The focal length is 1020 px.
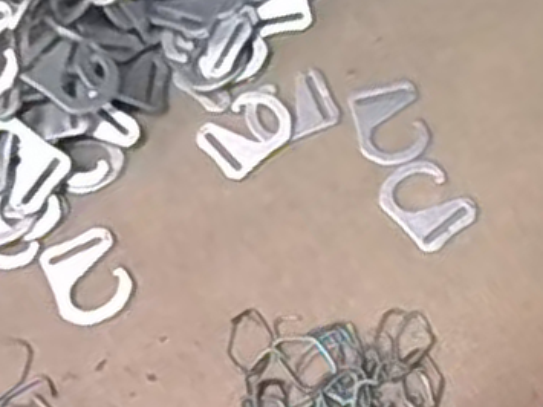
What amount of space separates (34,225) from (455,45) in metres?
0.225

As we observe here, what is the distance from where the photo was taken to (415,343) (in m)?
0.463

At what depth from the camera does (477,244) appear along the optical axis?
18.86 inches

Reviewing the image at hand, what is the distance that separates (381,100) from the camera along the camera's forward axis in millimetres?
512

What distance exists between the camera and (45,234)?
0.503m

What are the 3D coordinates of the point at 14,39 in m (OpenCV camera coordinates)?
(-0.117, -0.076, 0.493)

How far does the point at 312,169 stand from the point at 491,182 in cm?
8.8

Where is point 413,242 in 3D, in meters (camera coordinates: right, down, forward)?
(0.067, 0.018, 0.481)

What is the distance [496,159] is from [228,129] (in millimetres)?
133

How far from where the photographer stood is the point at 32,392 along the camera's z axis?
0.476 m

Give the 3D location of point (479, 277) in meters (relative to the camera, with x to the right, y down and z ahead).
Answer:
(0.097, 0.035, 0.472)

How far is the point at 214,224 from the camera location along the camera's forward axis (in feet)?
1.629

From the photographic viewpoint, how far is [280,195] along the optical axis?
500 mm

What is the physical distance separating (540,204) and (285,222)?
12.3 centimetres

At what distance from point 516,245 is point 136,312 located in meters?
0.181

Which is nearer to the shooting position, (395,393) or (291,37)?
(395,393)

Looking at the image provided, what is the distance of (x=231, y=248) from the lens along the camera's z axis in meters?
0.490

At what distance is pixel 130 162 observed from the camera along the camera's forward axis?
51.3cm

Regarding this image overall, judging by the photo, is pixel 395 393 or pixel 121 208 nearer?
pixel 395 393

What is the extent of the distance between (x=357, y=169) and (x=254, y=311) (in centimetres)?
8.7
